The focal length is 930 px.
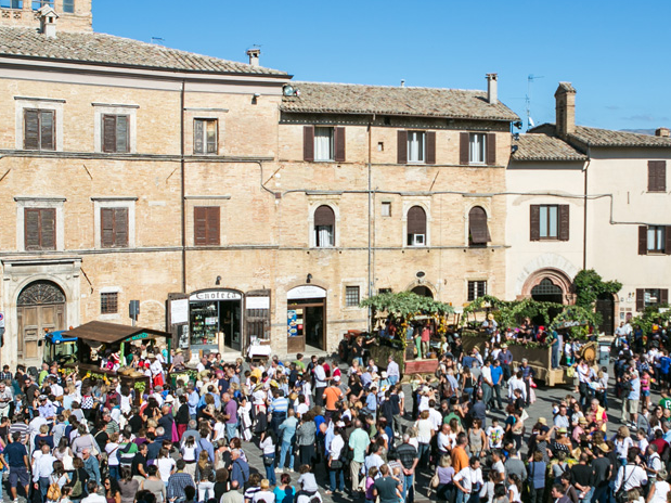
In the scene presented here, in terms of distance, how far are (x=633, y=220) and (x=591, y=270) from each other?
2.64 m

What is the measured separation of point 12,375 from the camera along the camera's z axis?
1052 inches

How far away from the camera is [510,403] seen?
64.9 ft

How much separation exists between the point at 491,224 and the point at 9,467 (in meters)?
22.0

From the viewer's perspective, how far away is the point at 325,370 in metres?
21.5

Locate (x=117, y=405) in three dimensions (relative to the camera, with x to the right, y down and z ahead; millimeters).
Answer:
(-4112, 2935, 18309)

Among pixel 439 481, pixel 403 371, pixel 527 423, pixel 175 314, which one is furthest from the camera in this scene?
pixel 175 314

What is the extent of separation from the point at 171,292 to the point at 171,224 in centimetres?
219

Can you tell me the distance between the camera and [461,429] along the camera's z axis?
55.6ft

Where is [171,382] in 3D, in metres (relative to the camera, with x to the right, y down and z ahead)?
(-3.93, 3.16, 23.14)

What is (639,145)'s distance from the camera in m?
35.0

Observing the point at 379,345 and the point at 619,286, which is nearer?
the point at 379,345

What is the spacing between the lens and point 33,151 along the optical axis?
29.0m

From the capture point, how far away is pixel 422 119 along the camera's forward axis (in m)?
33.5

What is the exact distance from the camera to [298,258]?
1277 inches

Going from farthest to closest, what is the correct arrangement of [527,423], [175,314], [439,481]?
[175,314] > [527,423] > [439,481]

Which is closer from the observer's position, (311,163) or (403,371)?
(403,371)

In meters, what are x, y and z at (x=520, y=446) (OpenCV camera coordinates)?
(3.40, 3.56, 16.81)

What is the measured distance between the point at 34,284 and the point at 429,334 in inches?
481

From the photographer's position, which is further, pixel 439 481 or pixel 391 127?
pixel 391 127

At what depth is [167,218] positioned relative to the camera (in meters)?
30.9

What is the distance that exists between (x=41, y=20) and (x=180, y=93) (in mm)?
5496

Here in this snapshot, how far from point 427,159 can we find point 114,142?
36.0 ft
